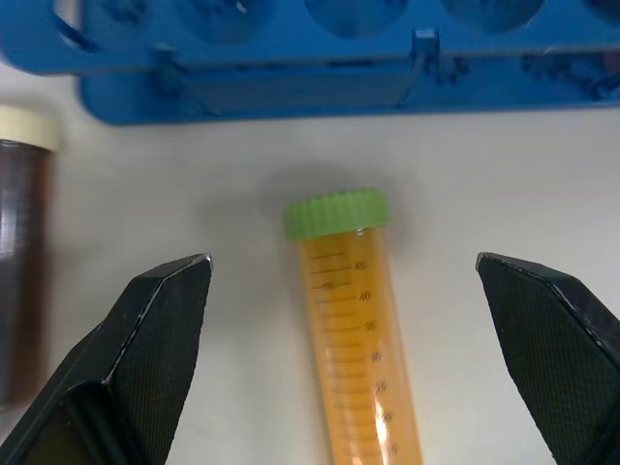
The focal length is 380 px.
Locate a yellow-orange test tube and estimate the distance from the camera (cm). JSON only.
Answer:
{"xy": [350, 334], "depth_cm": 11.9}

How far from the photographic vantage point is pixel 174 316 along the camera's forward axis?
76mm

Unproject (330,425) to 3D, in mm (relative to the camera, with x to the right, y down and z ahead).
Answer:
(7, 64, 127)

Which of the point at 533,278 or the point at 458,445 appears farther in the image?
the point at 458,445

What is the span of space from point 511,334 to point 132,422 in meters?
0.078

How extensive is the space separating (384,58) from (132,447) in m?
0.105

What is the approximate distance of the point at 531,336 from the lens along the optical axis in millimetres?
78

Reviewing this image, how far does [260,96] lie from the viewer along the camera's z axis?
0.421 ft

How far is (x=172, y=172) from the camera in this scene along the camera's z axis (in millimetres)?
143

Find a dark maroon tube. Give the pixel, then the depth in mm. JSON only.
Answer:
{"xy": [20, 252], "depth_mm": 128}

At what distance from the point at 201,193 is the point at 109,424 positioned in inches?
3.74

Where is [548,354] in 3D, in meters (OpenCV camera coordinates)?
(0.045, 0.023, 0.072)

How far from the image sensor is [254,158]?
0.141m

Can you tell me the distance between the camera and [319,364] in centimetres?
12.8

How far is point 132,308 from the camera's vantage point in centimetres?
6.7

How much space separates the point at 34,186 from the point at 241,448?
11.7 cm

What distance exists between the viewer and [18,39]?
0.103m

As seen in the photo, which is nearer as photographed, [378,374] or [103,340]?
[103,340]

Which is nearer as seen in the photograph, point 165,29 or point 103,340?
point 103,340
